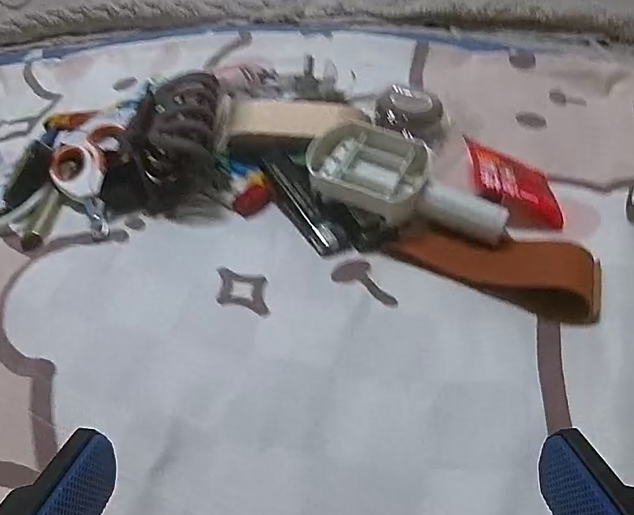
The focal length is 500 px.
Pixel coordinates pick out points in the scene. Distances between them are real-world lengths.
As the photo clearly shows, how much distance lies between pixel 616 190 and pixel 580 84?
15.7 centimetres

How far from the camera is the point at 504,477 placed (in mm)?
155

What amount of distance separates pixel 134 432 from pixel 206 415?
0.030 meters

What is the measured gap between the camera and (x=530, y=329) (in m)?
0.207

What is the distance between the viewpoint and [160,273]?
246mm

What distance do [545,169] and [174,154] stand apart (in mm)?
235

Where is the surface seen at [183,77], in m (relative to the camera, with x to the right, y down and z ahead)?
(-0.084, -0.114, 0.293)

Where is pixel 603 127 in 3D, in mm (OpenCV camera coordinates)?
(223, -105, 338)

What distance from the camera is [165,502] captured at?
15.5 cm

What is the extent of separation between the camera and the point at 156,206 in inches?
11.35

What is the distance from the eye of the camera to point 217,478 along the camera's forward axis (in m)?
0.163

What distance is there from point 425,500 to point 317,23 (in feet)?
1.921

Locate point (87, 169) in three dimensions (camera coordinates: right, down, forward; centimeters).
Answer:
(-14.9, -5.9, 29.9)

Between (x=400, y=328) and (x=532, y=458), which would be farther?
(x=400, y=328)

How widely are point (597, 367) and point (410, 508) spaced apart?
0.102 m

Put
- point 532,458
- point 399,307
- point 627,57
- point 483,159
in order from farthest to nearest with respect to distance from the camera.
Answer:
1. point 627,57
2. point 483,159
3. point 399,307
4. point 532,458

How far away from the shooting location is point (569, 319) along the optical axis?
0.685 ft

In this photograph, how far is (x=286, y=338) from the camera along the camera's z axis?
21.2 cm

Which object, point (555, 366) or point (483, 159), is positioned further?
point (483, 159)

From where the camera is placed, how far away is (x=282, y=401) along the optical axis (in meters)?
0.187

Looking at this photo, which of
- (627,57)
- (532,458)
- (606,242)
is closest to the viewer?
(532,458)

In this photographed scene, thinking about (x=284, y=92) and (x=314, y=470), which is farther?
(x=284, y=92)

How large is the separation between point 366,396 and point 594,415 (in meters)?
0.093
